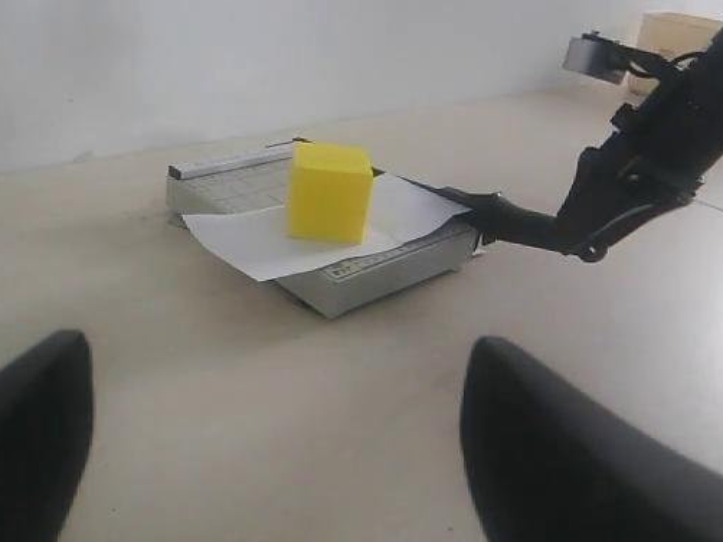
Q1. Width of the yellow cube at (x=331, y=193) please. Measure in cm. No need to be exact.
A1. Approx. 7 cm

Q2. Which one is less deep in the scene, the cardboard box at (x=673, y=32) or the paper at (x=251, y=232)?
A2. The paper

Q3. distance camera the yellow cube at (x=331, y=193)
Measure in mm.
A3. Approx. 537 mm

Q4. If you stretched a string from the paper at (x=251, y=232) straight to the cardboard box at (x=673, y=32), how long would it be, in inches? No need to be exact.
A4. Approx. 44 in

